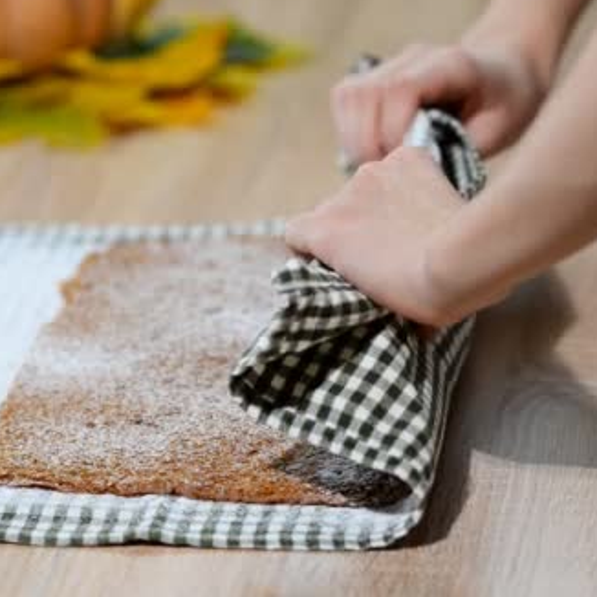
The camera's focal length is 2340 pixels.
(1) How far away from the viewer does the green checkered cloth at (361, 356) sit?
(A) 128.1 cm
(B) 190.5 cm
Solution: (A)
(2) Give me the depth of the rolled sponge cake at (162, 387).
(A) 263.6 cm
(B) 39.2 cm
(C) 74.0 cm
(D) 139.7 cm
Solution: (D)
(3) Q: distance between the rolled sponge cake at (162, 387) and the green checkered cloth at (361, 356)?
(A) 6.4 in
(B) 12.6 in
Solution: (A)
